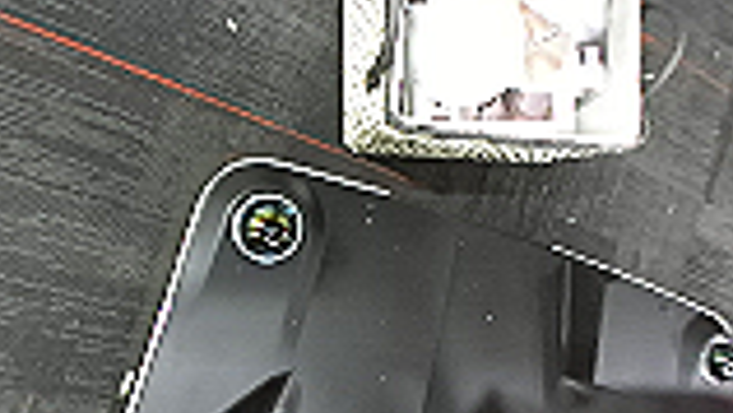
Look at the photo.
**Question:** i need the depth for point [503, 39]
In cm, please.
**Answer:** 51.5 cm

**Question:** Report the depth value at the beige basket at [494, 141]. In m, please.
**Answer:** 0.536 m

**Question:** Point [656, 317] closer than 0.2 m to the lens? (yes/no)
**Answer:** no

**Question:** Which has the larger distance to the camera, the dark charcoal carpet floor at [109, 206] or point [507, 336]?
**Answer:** the dark charcoal carpet floor at [109, 206]

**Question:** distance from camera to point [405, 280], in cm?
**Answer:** 37.2 cm

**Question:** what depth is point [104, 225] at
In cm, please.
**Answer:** 52.0 cm

